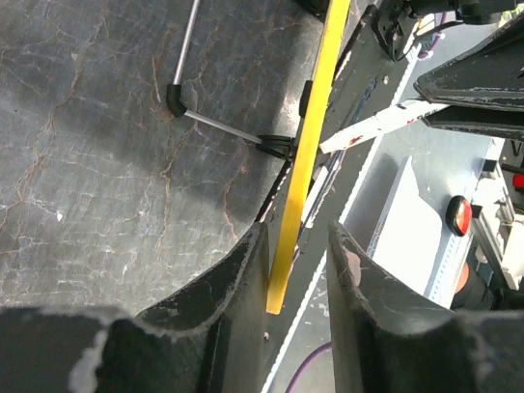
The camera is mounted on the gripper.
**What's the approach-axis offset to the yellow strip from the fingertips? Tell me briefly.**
Looks like 32 mm.

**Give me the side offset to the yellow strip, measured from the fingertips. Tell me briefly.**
Close to 10 mm right.

